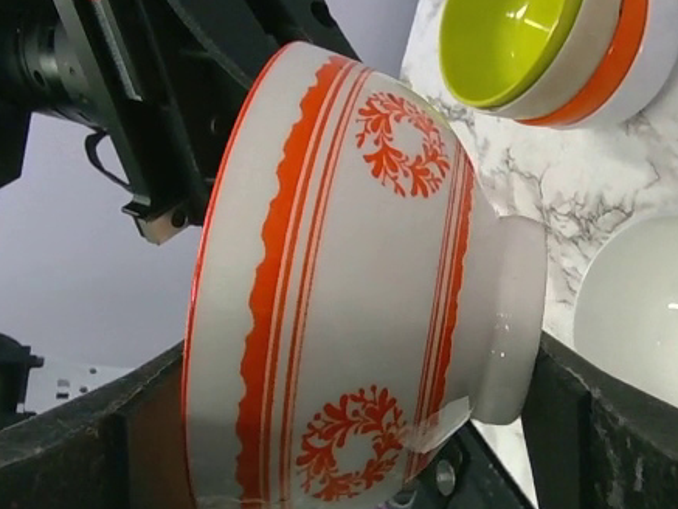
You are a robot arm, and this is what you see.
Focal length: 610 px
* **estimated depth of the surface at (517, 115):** 34.0 cm
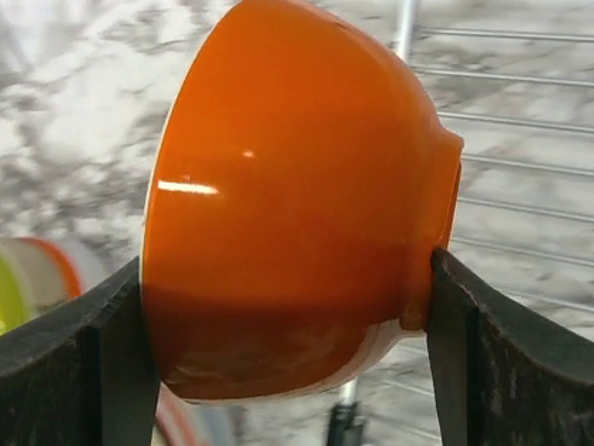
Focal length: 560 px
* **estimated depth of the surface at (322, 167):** 11.7 cm
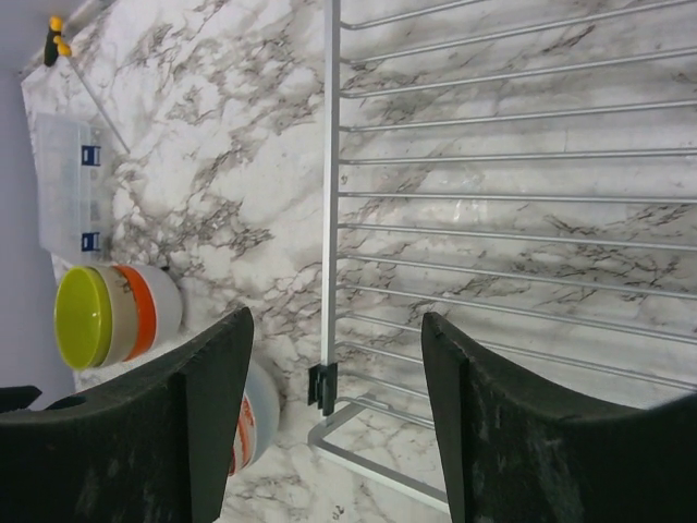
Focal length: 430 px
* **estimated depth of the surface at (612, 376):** 27.7 cm
